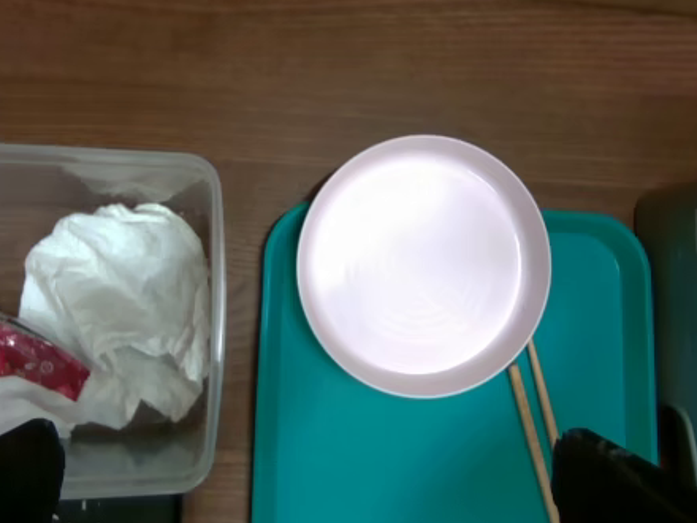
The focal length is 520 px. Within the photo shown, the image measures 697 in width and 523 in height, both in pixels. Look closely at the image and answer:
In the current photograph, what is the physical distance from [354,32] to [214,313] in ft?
0.888

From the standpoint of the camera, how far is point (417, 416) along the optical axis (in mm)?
387

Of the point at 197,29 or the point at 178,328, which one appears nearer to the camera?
the point at 178,328

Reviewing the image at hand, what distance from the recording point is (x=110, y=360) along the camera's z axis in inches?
12.75

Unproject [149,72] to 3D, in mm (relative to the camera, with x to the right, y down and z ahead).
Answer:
(-153, -145, 384)

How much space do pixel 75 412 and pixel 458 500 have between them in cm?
27.9

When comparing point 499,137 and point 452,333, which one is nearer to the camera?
point 452,333

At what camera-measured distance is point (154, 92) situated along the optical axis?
0.383 meters

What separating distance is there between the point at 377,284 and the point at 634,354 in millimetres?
216

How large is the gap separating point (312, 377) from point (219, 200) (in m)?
0.157

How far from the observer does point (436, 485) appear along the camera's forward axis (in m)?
0.382

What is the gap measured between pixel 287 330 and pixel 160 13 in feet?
0.870

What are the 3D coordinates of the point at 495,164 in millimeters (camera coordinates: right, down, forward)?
(107, -71, 387)

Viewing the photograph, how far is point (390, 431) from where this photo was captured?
0.382 meters

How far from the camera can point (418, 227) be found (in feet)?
1.293

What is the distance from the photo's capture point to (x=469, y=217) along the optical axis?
15.68 inches

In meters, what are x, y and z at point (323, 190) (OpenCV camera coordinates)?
(-0.018, -0.049, 0.361)

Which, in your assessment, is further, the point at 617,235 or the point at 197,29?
the point at 617,235

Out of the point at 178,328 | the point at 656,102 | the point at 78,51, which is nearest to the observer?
the point at 178,328

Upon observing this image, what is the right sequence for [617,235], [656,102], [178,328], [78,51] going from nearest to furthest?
[178,328] → [78,51] → [617,235] → [656,102]

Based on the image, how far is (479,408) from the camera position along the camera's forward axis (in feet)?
1.304

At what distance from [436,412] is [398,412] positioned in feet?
0.097

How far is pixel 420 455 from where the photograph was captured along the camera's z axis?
38.3 cm
